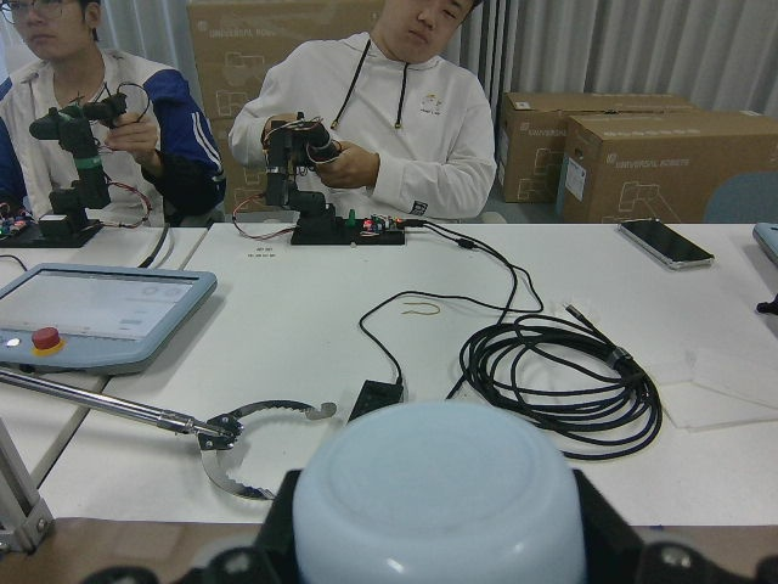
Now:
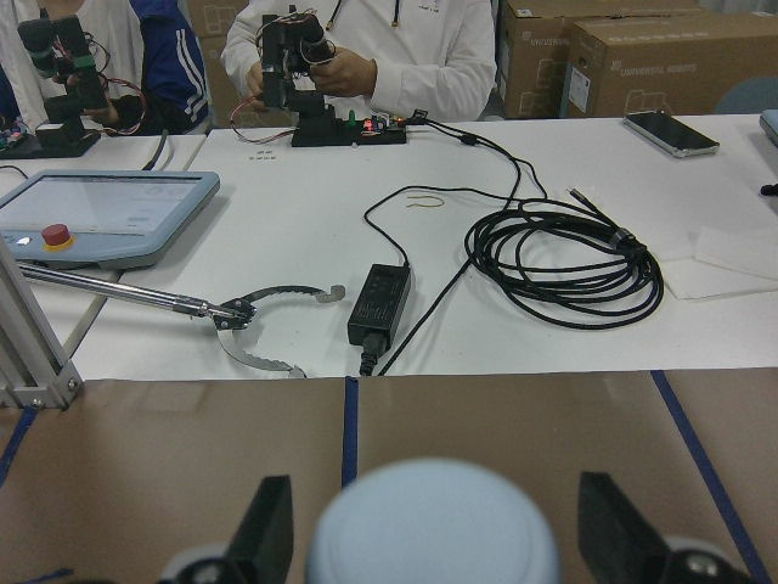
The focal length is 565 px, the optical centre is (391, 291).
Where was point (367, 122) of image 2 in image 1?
[367, 222]
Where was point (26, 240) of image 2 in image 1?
[15, 341]
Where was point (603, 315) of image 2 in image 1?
[600, 445]
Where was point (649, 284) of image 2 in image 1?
[647, 410]
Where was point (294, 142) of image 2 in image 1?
[294, 240]
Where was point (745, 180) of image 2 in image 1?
[741, 296]
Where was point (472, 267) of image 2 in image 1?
[466, 383]
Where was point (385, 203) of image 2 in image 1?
[381, 309]
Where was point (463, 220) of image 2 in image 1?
[459, 331]
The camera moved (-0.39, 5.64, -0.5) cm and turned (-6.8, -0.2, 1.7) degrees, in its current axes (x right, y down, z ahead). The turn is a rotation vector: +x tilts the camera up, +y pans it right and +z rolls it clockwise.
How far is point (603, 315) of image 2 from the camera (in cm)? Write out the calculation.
Same point in image 1: (600, 445)
Lens distortion: small
Without the rotation = (600, 445) rotated by (6.8, 0.2, -1.7) degrees = (601, 369)
Parallax in y = 369 - 315 = 54 px
Pixels from centre = 369 - 291 = 78 px
Depth = (focal length * move down - pixels from centre * move ahead) / parallax = (565 * 5.64 - 78 * (-0.5)) / 54 = (3186.6 - (-39)) / 54 = 3225.6 / 54 = 59.7 cm
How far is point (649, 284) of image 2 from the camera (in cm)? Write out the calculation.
Same point in image 1: (647, 410)
Lens distortion: small
Without the rotation = (647, 410) rotated by (6.8, 0.2, -1.7) degrees = (647, 334)
Parallax in y = 334 - 284 = 50 px
Pixels from centre = 334 - 291 = 43 px
Depth = (focal length * move down - pixels from centre * move ahead) / parallax = (565 * 5.64 - 43 * (-0.5)) / 50 = (3186.6 - (-21.5)) / 50 = 3208.1 / 50 = 64.2 cm
